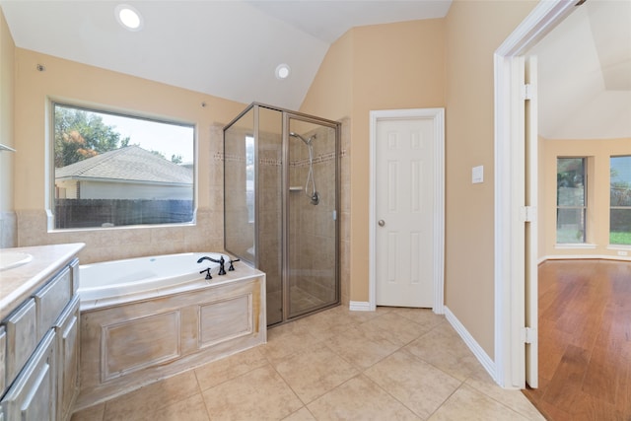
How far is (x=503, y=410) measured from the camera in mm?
1336

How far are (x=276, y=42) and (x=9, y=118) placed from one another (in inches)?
91.8

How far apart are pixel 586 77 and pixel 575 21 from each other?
66.3 inches

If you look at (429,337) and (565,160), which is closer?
(429,337)

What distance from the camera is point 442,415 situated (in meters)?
1.31

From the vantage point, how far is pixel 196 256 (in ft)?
8.34

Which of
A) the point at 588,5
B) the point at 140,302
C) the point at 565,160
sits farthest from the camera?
the point at 565,160

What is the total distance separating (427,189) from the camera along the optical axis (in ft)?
8.20

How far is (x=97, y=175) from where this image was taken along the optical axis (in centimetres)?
232

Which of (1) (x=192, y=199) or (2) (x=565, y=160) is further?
(2) (x=565, y=160)

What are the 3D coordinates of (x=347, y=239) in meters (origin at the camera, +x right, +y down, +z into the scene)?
(0.34, 0.30, 2.62)

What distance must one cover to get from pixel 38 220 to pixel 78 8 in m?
1.69

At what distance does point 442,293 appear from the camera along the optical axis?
2447mm

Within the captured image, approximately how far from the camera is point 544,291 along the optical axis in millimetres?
3057

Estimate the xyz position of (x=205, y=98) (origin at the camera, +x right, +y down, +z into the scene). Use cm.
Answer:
(-122, -125, 275)

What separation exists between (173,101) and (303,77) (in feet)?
4.97

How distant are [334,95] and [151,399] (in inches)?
118

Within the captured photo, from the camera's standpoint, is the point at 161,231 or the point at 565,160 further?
the point at 565,160

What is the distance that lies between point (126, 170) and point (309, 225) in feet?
6.20

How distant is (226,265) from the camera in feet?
6.95

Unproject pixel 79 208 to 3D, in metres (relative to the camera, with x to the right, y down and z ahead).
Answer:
(-2.13, -0.02, 2.24)

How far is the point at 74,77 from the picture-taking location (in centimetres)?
212

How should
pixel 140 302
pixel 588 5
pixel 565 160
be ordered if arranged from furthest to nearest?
1. pixel 565 160
2. pixel 588 5
3. pixel 140 302
